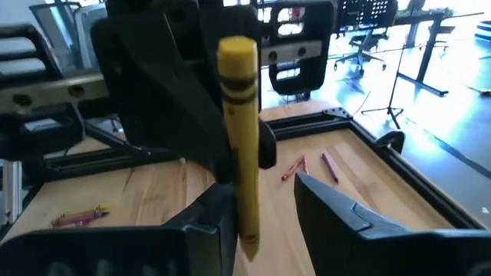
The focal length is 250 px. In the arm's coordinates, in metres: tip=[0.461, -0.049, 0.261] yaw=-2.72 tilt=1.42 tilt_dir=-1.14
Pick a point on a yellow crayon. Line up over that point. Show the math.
Yellow crayon: pixel (238, 50)
Where the gripper would land: below the picture
Error right in the picture ≈ -0.008 m
Error up in the picture ≈ -0.028 m (as if seen from straight overhead; perspective puts the point's pixel above the landing spot)
Picture right, in the arm's axes = (cos(yaw), sin(yaw)) = (cos(-2.72), sin(-2.72)) = (-0.912, -0.409)
Picture up, in the arm's axes = (-sin(yaw), cos(yaw)) = (0.409, -0.912)
Move = error right × picture right + error up × picture up = -0.008 × (-0.912, -0.409) + (-0.028) × (0.409, -0.912) = (-0.004, 0.029) m
Target = tip + move = (0.461, -0.049) + (-0.004, 0.029) = (0.457, -0.020) m
Length of the move = √((-0.004)² + 0.029²) = 0.029 m
Lined up to begin with (within 0.02 m)? 0.029 ≥ 0.02, so no
